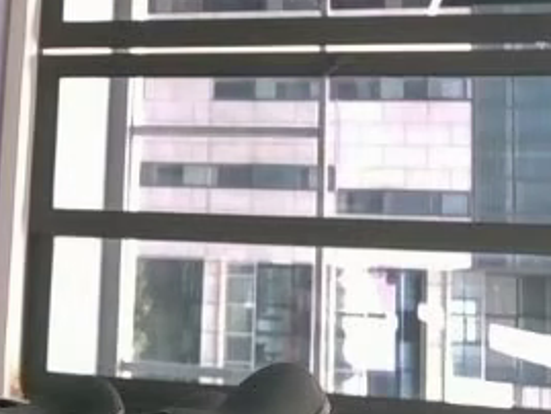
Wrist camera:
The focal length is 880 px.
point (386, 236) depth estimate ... 107.4 inches
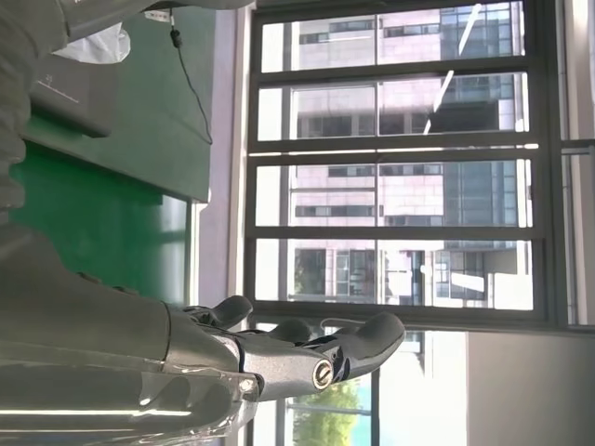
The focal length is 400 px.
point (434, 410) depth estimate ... 94.3 inches
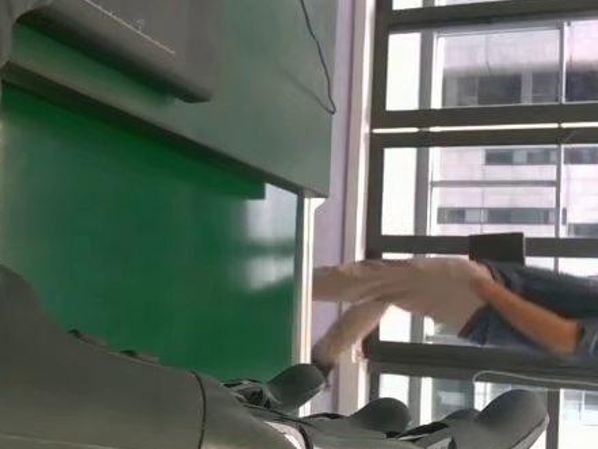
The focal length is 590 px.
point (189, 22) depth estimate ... 18.4 inches
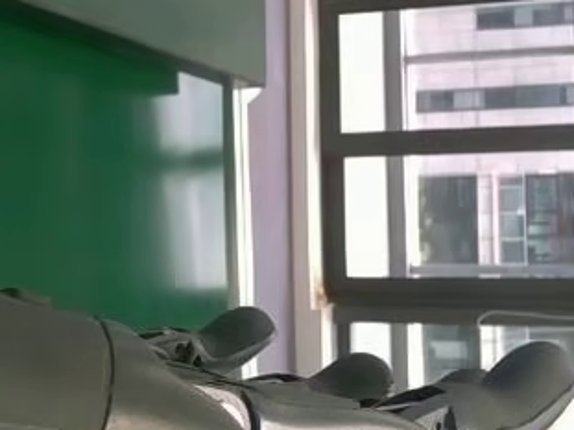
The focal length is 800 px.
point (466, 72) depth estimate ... 108.1 inches
